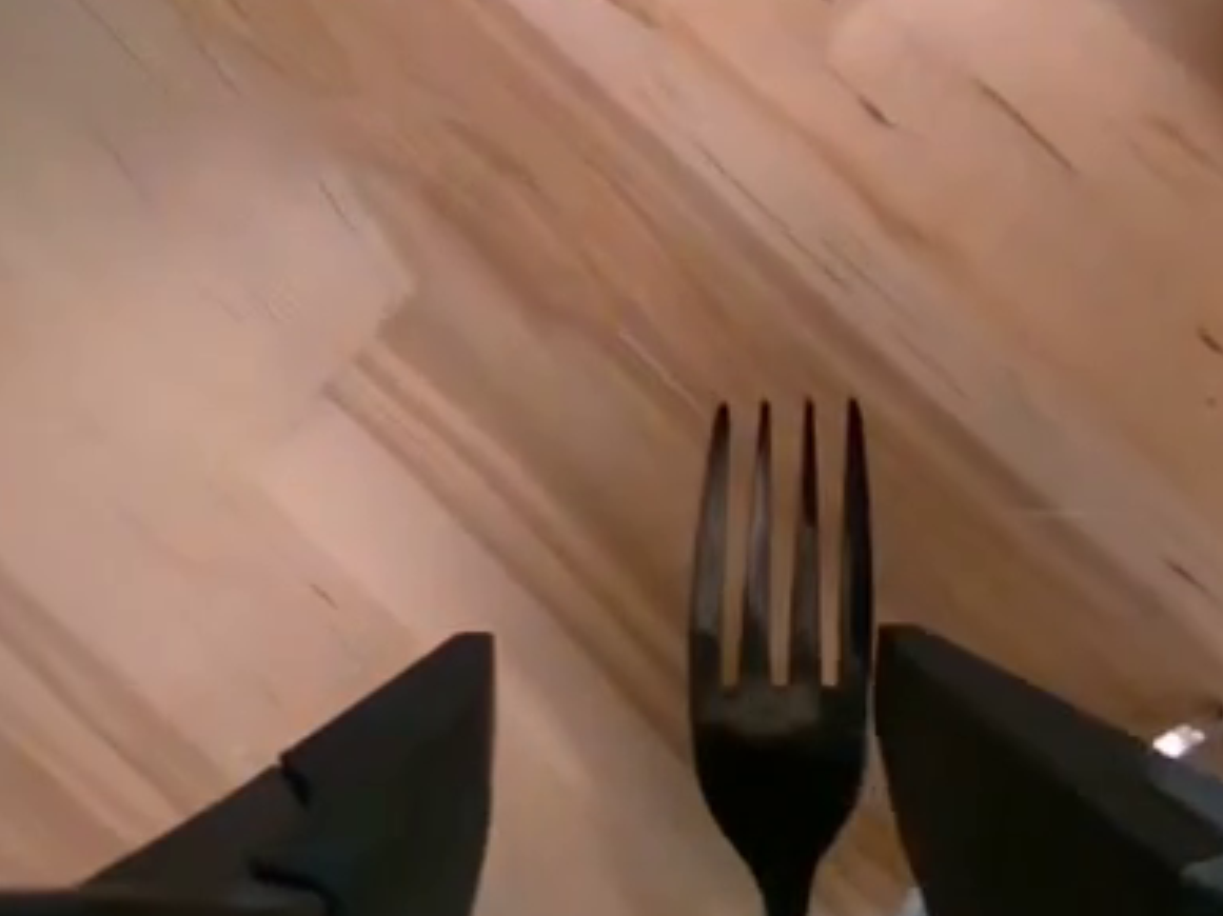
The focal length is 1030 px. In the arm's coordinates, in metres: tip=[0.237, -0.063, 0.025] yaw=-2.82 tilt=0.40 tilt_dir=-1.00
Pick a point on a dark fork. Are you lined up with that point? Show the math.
Dark fork: at (778, 731)
Where the gripper would land: (690, 643)
Offset right in the image ≈ 0.011 m
Offset up in the image ≈ -0.009 m
Image right, in the arm's axes = (cos(yaw), sin(yaw)) = (cos(-2.82), sin(-2.82)) = (-0.949, -0.316)
Image up, in the arm's axes = (-sin(yaw), cos(yaw)) = (0.316, -0.949)
Move = offset right * image right + offset up * image up = 0.011 * (-0.949, -0.316) + (-0.009) * (0.316, -0.949) = (-0.013, 0.005) m
Goal = tip + move = (0.237, -0.063) + (-0.013, 0.005) = (0.224, -0.058) m
Length of the move = sqrt((-0.013)^2 + 0.005^2) = 0.014 m
Lined up (within 0.02 m)? 0.014 < 0.02, so yes
